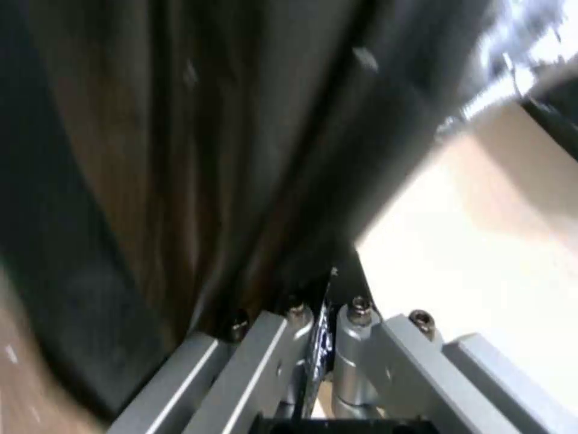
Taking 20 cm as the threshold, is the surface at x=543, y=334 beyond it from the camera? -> Yes
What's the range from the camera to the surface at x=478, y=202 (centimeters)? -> 41.4 cm
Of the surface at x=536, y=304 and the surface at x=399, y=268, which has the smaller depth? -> The surface at x=536, y=304
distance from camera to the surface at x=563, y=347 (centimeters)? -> 36.2 cm
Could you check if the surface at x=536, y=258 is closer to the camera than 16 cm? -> No
